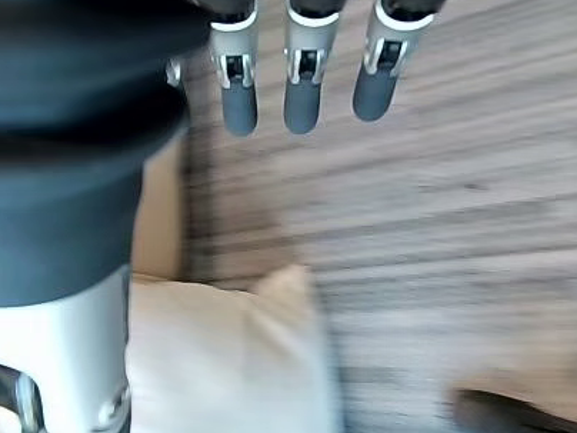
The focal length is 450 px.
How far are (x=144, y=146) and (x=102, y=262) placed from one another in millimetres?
22

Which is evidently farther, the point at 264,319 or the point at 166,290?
the point at 264,319

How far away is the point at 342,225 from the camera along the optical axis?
653 millimetres

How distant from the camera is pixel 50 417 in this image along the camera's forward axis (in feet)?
0.25

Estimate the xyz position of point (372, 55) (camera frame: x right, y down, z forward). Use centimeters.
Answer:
(2.5, -5.0, 14.7)

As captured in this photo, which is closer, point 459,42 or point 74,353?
point 74,353

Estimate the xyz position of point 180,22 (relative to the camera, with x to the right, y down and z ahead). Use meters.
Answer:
(-0.015, -0.027, 0.060)

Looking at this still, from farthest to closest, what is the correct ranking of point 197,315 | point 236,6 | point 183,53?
point 197,315
point 236,6
point 183,53

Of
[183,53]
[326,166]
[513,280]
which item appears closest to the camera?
[183,53]

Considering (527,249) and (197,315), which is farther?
(527,249)

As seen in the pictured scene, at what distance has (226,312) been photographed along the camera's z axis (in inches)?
21.24

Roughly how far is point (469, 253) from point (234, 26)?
537 mm

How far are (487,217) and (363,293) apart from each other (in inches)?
6.93

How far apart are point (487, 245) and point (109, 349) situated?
1.927ft

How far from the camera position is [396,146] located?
65.6 centimetres

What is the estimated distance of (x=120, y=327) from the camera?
79mm

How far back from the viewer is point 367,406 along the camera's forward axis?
23.26 inches

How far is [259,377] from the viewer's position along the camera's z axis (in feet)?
1.68

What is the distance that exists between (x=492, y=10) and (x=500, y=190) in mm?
246

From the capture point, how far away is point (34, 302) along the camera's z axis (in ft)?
0.21

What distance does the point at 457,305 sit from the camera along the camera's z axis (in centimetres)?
59.4

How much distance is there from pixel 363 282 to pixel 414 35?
511 millimetres

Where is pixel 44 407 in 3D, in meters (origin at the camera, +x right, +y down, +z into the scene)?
(-0.043, 0.034, 0.074)
